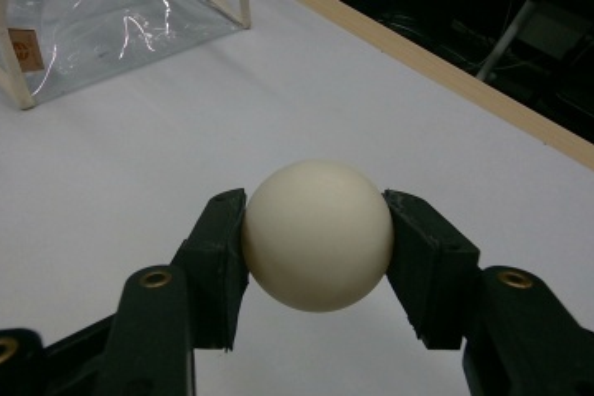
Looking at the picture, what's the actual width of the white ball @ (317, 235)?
35 millimeters

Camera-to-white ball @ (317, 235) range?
75 millimeters

